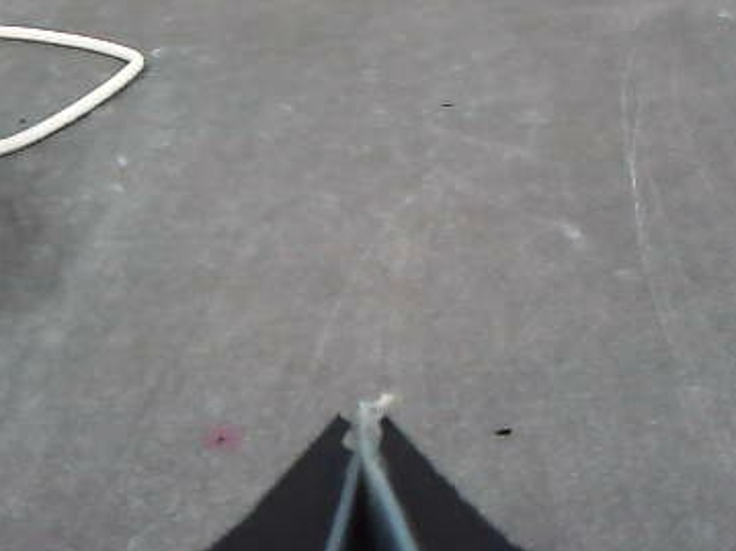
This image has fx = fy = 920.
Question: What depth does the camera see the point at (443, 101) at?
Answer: 20 in

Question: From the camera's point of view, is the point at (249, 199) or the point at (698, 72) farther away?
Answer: the point at (698, 72)

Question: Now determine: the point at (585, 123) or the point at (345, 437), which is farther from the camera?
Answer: the point at (585, 123)

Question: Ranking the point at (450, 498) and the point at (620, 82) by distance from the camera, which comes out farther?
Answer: the point at (620, 82)

